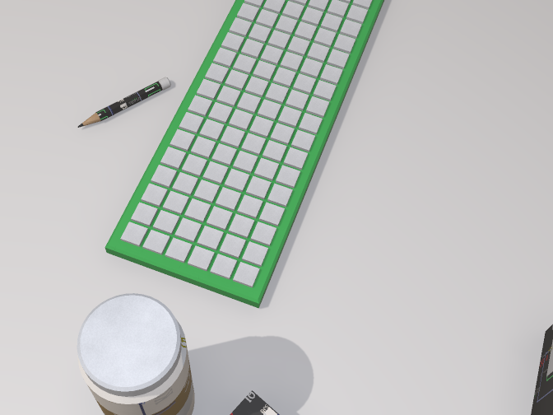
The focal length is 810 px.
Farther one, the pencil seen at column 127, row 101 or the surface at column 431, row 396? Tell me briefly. Looks like the pencil seen at column 127, row 101.
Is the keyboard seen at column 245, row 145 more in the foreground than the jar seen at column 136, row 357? no
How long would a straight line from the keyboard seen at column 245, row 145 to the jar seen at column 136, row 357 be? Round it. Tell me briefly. ~26 centimetres
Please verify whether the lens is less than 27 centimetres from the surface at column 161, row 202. no
